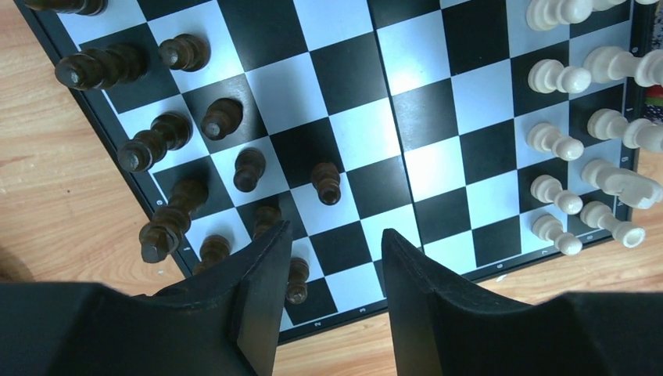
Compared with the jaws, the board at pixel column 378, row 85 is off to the right.
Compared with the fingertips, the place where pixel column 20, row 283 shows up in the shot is lower.
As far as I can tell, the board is 6.5 inches from the camera.
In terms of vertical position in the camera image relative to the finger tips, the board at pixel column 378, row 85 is further up.
